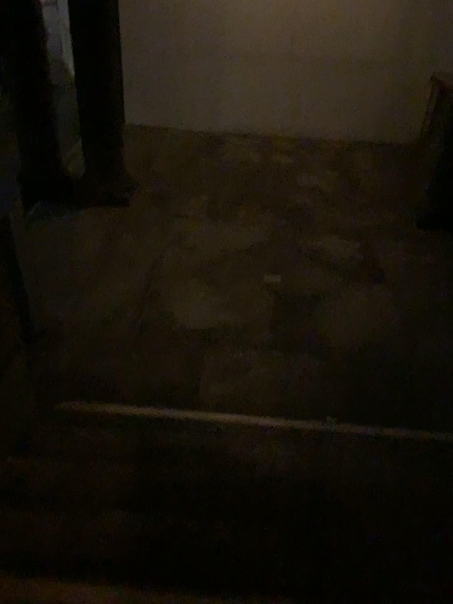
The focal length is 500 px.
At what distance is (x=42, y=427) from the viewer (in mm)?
2346

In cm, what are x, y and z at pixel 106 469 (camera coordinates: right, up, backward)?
(-47, -69, -198)

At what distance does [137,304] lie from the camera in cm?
369

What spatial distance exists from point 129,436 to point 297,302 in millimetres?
1936

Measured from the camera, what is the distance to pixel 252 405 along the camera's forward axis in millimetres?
2811

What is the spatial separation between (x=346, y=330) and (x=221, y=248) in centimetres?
145

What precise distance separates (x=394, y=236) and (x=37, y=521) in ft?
13.5

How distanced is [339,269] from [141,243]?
1754mm

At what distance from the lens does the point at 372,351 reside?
11.1 feet

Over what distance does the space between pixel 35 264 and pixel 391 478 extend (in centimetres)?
310

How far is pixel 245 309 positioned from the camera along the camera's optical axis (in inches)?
146

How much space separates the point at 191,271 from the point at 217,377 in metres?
1.26

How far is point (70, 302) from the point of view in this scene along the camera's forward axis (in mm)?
3674

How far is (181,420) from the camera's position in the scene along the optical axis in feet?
8.13

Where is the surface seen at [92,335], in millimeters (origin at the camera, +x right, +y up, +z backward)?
(-902, -267, -3369)

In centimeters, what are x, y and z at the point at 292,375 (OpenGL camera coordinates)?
(42, -50, -313)

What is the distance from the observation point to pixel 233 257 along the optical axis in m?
4.34

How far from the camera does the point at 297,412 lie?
2.74m
